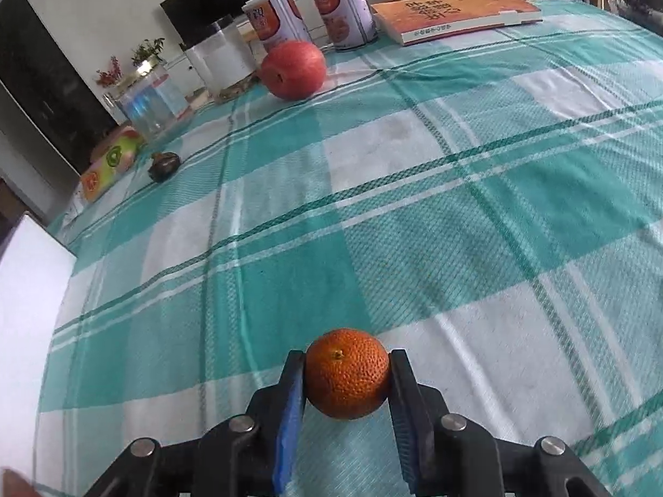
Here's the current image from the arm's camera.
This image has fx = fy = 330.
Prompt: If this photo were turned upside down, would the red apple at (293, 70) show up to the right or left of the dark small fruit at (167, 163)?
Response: left

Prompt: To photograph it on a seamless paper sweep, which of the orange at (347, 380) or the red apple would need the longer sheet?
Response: the red apple

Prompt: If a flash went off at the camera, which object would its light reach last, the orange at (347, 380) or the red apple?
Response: the red apple

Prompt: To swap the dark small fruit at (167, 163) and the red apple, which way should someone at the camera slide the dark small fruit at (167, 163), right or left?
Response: right

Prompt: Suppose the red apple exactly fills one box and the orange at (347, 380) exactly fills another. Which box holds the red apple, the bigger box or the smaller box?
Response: the bigger box

